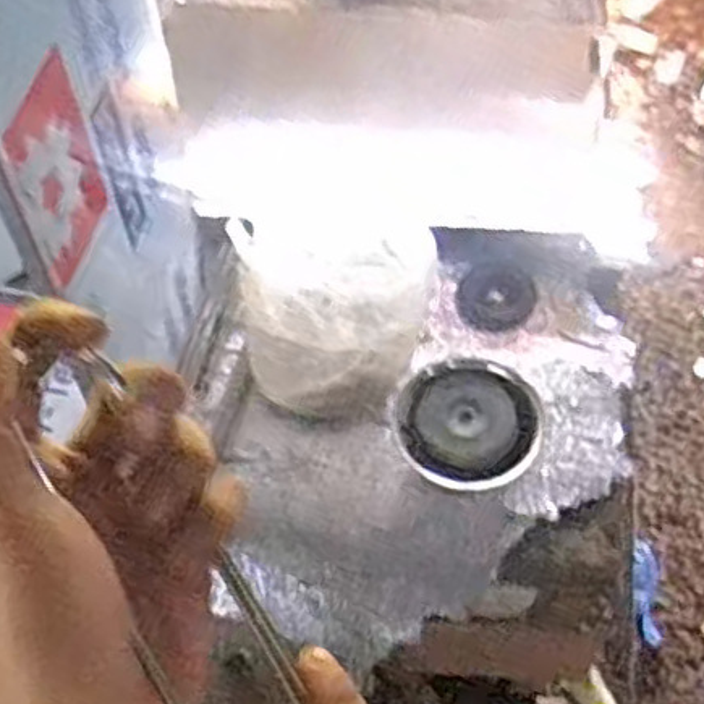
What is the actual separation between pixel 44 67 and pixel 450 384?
1.644 ft

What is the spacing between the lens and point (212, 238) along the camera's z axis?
1.14 meters

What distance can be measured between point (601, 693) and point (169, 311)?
83.1 centimetres

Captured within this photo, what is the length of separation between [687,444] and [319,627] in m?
1.38

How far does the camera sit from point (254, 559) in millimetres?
1030

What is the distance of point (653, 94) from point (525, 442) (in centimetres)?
197.7

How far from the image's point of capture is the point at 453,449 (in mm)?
1036

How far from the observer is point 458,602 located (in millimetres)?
1014

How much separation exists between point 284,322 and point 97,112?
26.2 centimetres

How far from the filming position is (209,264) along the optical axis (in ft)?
3.78

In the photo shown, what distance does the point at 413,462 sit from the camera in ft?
3.44

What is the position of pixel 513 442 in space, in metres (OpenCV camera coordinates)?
(0.164, 0.092, 1.016)

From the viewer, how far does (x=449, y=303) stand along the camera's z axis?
1173 mm

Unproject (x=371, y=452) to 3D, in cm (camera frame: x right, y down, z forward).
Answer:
(2.1, 10.7, 106.8)

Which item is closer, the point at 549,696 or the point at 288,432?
the point at 288,432

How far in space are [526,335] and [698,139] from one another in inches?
66.71

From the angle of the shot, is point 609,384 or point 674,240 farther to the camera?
point 674,240

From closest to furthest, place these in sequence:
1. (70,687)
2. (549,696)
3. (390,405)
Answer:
(70,687) → (390,405) → (549,696)

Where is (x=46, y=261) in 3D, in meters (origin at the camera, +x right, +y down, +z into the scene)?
(-0.228, -0.067, 0.766)

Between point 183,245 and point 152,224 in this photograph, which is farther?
point 183,245

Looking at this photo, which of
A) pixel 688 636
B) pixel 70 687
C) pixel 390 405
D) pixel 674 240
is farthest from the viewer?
pixel 674 240

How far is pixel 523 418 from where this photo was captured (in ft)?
3.33

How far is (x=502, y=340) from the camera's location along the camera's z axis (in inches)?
45.56
